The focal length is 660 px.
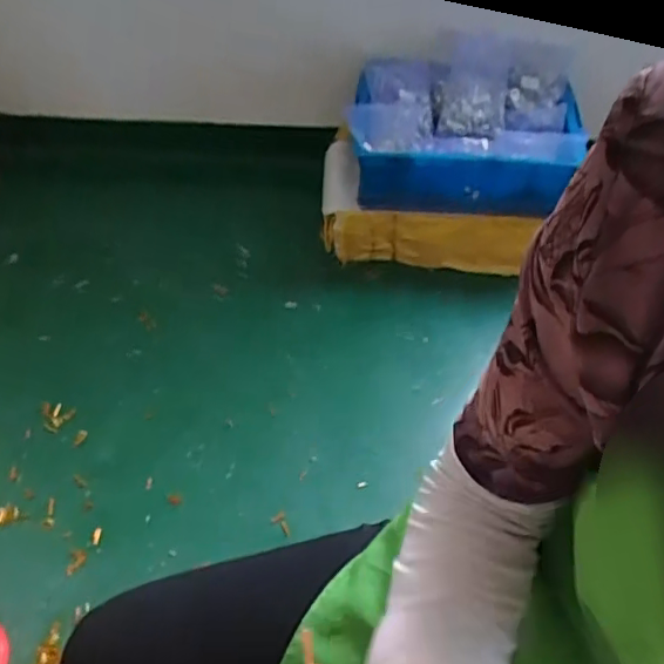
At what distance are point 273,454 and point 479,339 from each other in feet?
1.859

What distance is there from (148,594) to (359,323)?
39.57 inches

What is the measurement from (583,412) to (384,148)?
133.8 cm

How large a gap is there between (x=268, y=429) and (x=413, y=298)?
479mm

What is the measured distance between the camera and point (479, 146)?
1.576 m

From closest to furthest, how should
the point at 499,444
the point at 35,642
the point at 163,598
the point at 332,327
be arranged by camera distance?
the point at 499,444
the point at 163,598
the point at 35,642
the point at 332,327

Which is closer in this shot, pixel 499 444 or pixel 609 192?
pixel 609 192

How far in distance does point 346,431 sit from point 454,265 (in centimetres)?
55.7

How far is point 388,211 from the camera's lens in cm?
159.1

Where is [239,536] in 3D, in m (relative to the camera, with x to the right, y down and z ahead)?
(-0.175, 0.388, 1.256)

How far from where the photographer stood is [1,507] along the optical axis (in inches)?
49.11

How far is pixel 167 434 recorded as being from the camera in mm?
1345

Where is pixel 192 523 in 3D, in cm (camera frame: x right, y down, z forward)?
(-26.3, 36.2, 125.2)

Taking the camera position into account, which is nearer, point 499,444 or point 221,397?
point 499,444

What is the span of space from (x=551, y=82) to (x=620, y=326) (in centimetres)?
159.7

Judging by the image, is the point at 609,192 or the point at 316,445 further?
the point at 316,445

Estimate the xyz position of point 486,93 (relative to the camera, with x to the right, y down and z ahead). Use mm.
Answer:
(373, -578, 1603)

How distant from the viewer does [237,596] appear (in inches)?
24.14

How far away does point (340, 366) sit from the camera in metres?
1.495

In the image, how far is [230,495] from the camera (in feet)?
4.216

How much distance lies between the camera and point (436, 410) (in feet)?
4.679

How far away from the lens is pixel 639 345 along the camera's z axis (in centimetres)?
26.8

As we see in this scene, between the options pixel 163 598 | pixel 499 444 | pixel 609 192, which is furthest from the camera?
pixel 163 598
